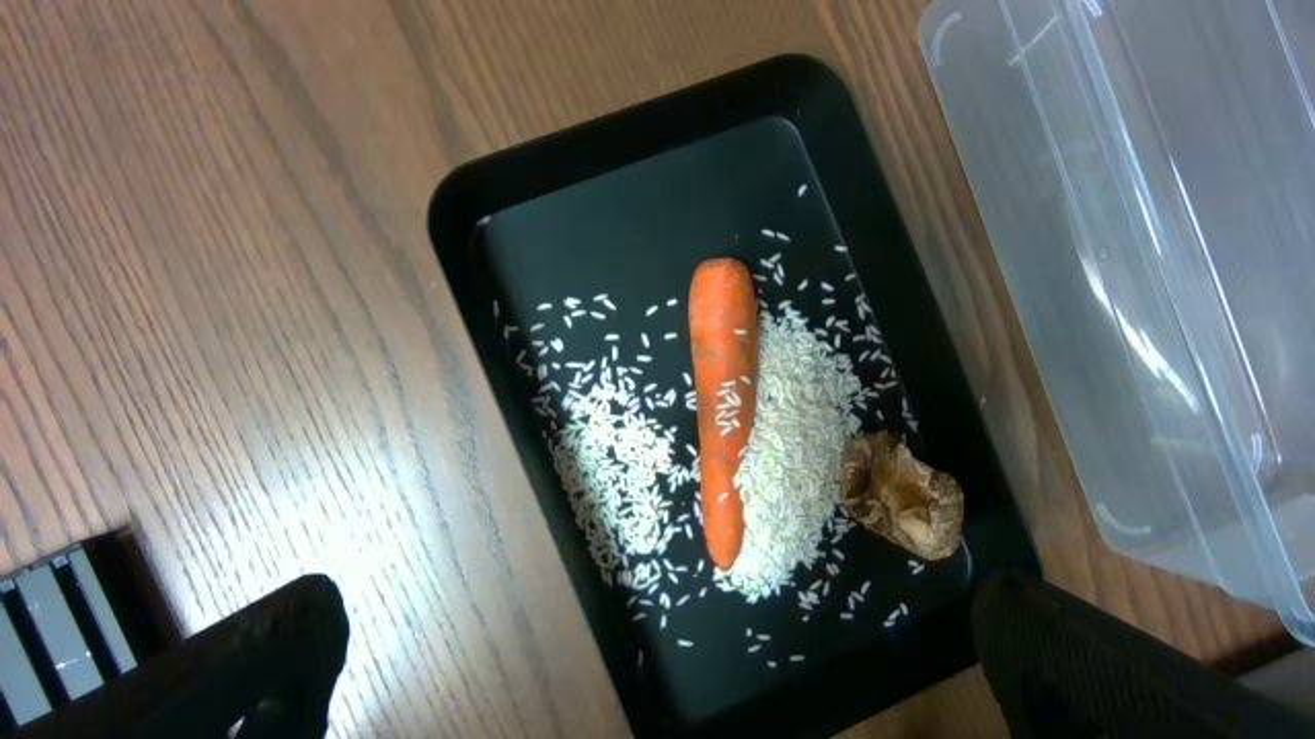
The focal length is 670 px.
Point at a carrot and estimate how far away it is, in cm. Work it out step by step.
Location: (724, 300)
Opposite edges: (719, 259), (737, 550)
Size in pixels = √((737 − 719)² + (550 − 259)²) = 292 px
Real size ≈ 12.8 cm
Distance from the camera = focal length × real size ÷ size in pixels = 670 × 12.8 ÷ 292 = 29.4 cm
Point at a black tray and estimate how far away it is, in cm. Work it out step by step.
Location: (586, 214)
Opposite edges: (537, 494), (944, 327)
Size in pixels = √((944 − 537)² + (494 − 327)²) = 440 px
Real size ≈ 19.3 cm
Distance from the camera = focal length × real size ÷ size in pixels = 670 × 19.3 ÷ 440 = 29.4 cm
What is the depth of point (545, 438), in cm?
29.8
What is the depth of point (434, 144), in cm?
30.1
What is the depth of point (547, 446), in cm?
29.8
